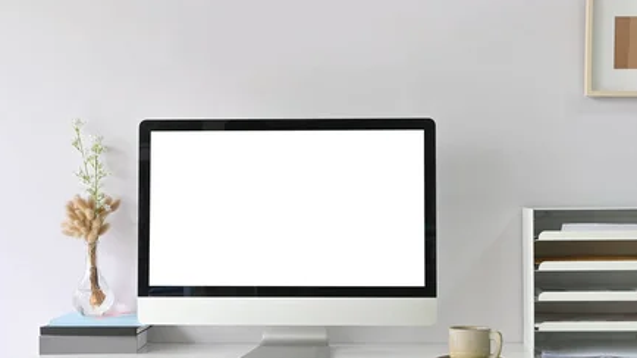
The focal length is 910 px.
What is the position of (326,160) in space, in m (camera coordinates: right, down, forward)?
(0.02, -0.04, 2.06)

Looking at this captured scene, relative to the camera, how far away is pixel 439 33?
2275 mm

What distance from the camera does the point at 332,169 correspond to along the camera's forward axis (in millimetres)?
2058

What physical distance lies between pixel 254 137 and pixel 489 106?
61 cm

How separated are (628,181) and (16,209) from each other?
1554mm

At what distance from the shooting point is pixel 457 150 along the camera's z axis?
228cm

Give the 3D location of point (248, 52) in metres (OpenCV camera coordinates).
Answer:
(-0.18, -0.32, 2.31)

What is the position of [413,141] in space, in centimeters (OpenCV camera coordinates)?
(21, -8, 204)

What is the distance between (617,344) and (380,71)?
0.88 meters

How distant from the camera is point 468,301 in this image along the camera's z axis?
2275 millimetres

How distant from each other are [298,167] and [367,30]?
448 millimetres

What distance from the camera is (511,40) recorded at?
227 centimetres

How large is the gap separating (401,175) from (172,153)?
52 cm

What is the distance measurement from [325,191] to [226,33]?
1.75 ft

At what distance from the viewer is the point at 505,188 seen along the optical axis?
227 cm

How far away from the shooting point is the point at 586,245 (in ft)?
7.28

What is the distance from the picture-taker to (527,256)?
2163 mm

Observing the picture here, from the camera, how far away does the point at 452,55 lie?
227 centimetres
